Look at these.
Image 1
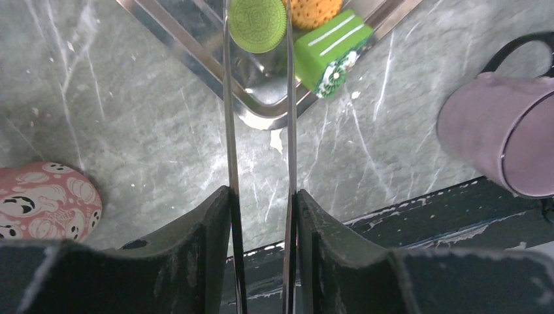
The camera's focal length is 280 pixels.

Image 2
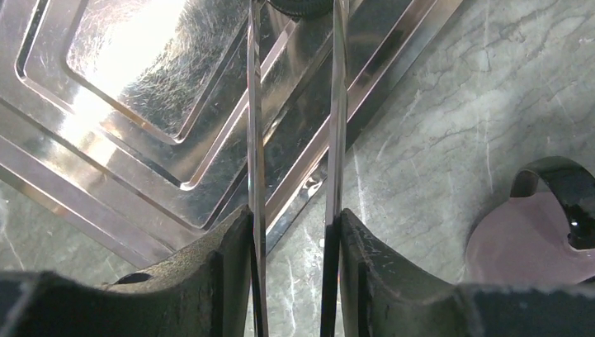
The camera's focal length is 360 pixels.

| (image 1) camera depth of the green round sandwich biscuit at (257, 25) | 15 centimetres |
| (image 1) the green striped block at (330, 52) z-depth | 21 centimetres |
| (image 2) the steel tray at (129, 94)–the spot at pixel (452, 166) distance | 20 centimetres |
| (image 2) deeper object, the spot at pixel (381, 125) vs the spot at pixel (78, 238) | the spot at pixel (78, 238) |
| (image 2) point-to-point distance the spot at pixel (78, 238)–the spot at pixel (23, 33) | 14 centimetres |
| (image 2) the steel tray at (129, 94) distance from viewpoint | 22 centimetres |
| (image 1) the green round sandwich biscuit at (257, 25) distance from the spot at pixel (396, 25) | 16 centimetres |
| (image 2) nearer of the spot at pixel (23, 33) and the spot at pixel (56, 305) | the spot at pixel (56, 305) |
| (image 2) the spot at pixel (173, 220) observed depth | 24 centimetres |
